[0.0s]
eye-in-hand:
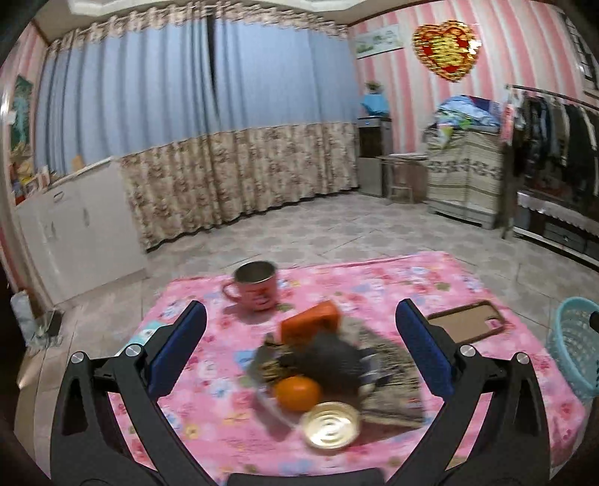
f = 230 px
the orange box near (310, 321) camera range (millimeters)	282
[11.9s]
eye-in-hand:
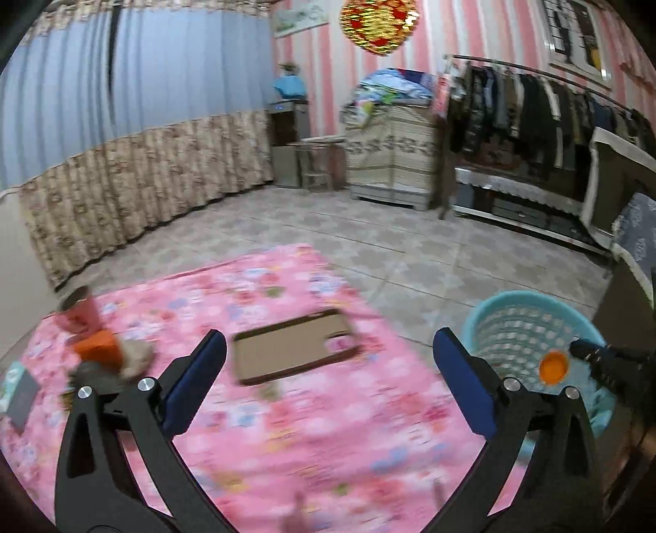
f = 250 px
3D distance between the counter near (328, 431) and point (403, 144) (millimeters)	1990
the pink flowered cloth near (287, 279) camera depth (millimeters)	393
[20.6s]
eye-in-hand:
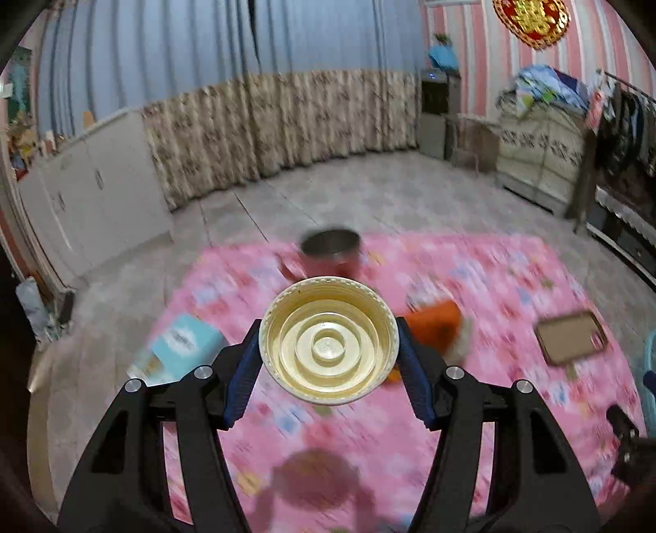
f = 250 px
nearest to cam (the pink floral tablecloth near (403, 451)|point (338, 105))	pink floral tablecloth near (403, 451)
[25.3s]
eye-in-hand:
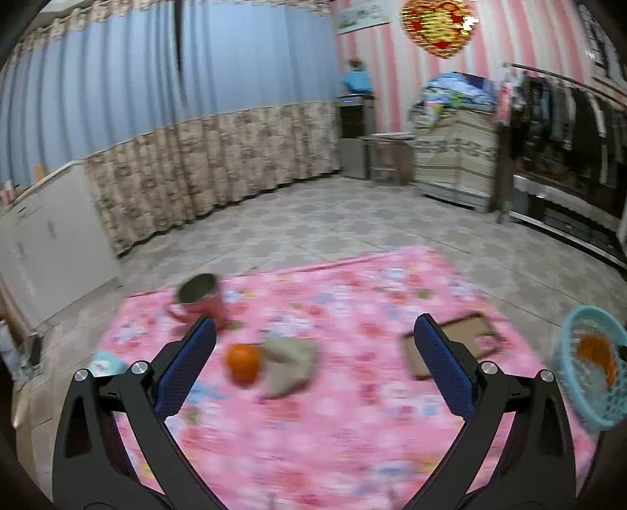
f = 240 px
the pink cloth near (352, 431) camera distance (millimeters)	199
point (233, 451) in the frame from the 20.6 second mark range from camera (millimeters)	175
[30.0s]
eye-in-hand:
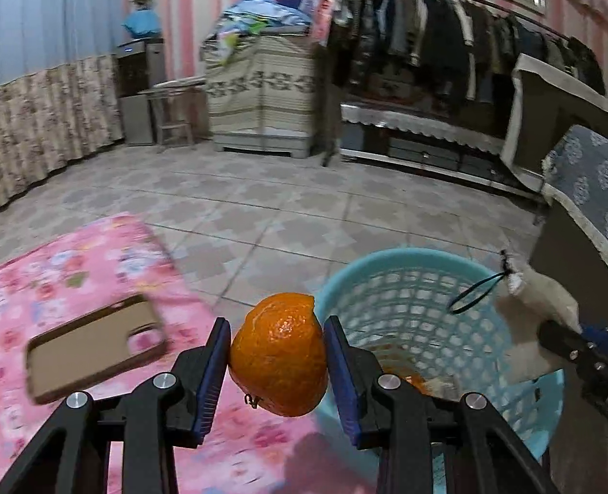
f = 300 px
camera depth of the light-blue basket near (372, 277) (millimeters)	293
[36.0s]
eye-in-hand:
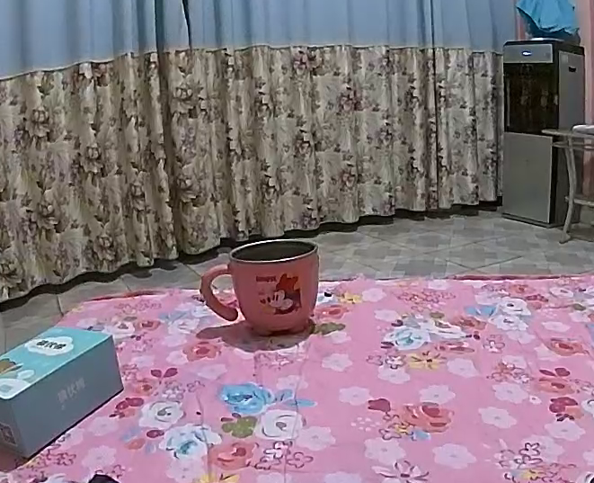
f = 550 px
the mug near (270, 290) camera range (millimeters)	466
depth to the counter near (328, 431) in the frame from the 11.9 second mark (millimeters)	184
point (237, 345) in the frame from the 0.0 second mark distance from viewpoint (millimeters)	323
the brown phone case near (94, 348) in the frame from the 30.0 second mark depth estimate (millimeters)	201
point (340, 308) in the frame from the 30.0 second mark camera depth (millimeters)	266
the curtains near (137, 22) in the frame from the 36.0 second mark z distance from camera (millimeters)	2202
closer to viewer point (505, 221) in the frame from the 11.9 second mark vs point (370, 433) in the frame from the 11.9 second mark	point (370, 433) in the frame from the 11.9 second mark
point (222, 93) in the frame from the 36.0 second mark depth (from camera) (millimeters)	2460
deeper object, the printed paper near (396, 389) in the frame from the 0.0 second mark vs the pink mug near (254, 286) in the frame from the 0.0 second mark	pink mug
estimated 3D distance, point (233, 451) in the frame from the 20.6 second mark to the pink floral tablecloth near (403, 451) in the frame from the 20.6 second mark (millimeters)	155
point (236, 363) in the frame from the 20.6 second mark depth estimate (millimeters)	78
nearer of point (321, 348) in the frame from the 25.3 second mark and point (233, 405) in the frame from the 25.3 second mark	point (233, 405) in the frame from the 25.3 second mark
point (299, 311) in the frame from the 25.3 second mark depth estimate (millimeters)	370
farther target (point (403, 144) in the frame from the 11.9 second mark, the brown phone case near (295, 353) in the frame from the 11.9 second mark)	point (403, 144) in the frame from the 11.9 second mark
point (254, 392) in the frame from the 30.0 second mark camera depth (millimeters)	99
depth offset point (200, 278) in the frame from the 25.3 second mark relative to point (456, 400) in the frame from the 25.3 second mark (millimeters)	300
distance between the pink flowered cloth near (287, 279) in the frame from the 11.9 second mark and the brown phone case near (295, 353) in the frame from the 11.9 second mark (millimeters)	146
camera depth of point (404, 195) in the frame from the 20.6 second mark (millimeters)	1688
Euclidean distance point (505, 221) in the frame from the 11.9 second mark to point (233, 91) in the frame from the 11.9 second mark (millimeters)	2902
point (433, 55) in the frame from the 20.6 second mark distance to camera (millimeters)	1837
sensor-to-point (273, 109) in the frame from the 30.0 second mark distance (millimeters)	1821
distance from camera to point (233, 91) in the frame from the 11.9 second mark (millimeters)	2155
